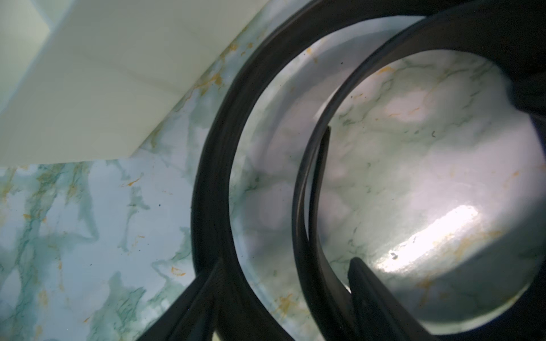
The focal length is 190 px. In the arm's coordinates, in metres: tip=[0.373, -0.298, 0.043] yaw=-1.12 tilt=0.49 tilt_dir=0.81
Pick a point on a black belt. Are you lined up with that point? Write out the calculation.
Black belt: at (490, 36)
Where the gripper would land: (288, 243)
Error right in the picture ≈ 0.097 m
Error up in the picture ≈ 0.104 m
Picture right, in the arm's axes = (cos(yaw), sin(yaw)) = (cos(-1.12), sin(-1.12)) = (0.436, -0.900)
Picture up, in the arm's axes = (-sin(yaw), cos(yaw)) = (0.900, 0.436)
Move = error right × picture right + error up × picture up = 0.097 × (0.436, -0.900) + 0.104 × (0.900, 0.436) = (0.136, -0.042) m
Target = tip + move = (0.373, -0.298) + (0.136, -0.042) = (0.509, -0.340) m
Distance to move = √(0.136² + (-0.042)²) = 0.142 m
Lined up (within 0.02 m)? 0.142 ≥ 0.02, so no
